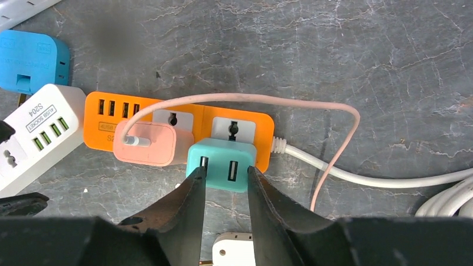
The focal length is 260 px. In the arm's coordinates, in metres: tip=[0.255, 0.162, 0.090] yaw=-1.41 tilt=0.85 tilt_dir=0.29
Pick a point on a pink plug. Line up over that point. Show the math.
Pink plug: pixel (149, 145)
Spot straight below the gripper: (227, 171)
Offset right in the image: about -0.050 m
Offset up in the image: about 0.015 m
Image right, in the arm's axes = (cos(yaw), sin(yaw)) = (cos(-1.41), sin(-1.41)) = (0.160, -0.987)
Image up, in the arm's axes = (-sin(yaw), cos(yaw)) = (0.987, 0.160)
Move = offset right * image right + offset up * image up = -0.050 * (0.160, -0.987) + 0.015 * (0.987, 0.160) = (0.007, 0.052) m
Target = tip + move = (0.255, 0.162) + (0.007, 0.052) = (0.262, 0.214) m
Length of the move = sqrt(0.007^2 + 0.052^2) = 0.052 m
Already lined up (within 0.02 m)? 0.052 >= 0.02, so no
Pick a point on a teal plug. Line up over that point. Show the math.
Teal plug: pixel (222, 152)
Spot straight below the gripper: (227, 171)
Offset right in the image: about -0.003 m
Offset up in the image: about 0.012 m
Image right, in the arm's axes = (cos(yaw), sin(yaw)) = (cos(-1.41), sin(-1.41)) = (0.160, -0.987)
Image up, in the arm's axes = (-sin(yaw), cos(yaw)) = (0.987, 0.160)
Move = offset right * image right + offset up * image up = -0.003 * (0.160, -0.987) + 0.012 * (0.987, 0.160) = (0.011, 0.005) m
Target = tip + move = (0.255, 0.162) + (0.011, 0.005) = (0.266, 0.167) m
Length of the move = sqrt(0.011^2 + 0.005^2) = 0.012 m
Already lined up (within 0.02 m)? 0.012 < 0.02, so yes
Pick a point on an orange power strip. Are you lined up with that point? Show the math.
Orange power strip: pixel (107, 120)
Spot straight below the gripper: (227, 171)
Offset right in the image: about -0.109 m
Offset up in the image: about 0.033 m
Image right, in the arm's axes = (cos(yaw), sin(yaw)) = (cos(-1.41), sin(-1.41)) = (0.160, -0.987)
Image up, in the arm's axes = (-sin(yaw), cos(yaw)) = (0.987, 0.160)
Move = offset right * image right + offset up * image up = -0.109 * (0.160, -0.987) + 0.033 * (0.987, 0.160) = (0.015, 0.113) m
Target = tip + move = (0.255, 0.162) + (0.015, 0.113) = (0.270, 0.275) m
Length of the move = sqrt(0.015^2 + 0.113^2) = 0.114 m
Lined up (within 0.02 m)? 0.114 >= 0.02, so no
